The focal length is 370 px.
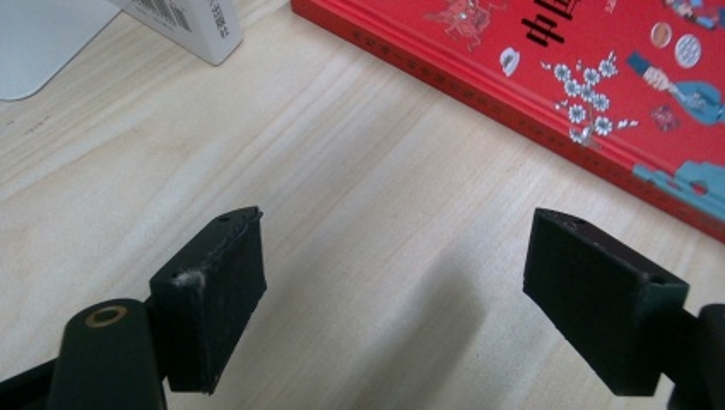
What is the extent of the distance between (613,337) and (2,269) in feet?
0.517

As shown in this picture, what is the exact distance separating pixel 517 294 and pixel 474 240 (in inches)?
0.86

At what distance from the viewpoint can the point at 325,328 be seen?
111mm

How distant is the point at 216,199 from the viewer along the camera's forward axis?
12.0 centimetres

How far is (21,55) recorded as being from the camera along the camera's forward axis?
0.422 feet

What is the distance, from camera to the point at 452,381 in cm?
11.0

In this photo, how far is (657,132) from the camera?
134 mm

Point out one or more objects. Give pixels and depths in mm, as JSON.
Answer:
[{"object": "red book", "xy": [599, 77], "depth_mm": 139}]

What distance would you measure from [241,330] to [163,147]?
0.076 meters

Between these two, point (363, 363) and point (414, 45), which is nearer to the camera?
point (363, 363)

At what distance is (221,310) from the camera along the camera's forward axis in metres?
0.070

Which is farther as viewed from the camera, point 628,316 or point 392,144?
point 392,144

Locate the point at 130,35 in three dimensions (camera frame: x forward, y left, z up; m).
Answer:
(0.136, 0.086, 0.063)

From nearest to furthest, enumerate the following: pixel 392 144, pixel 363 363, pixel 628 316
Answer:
pixel 628 316 → pixel 363 363 → pixel 392 144

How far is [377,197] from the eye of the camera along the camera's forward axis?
126 mm

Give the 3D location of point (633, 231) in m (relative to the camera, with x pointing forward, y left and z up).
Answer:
(0.131, -0.096, -0.009)

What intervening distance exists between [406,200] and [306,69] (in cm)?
6.3

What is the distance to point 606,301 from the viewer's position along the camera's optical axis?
71 mm
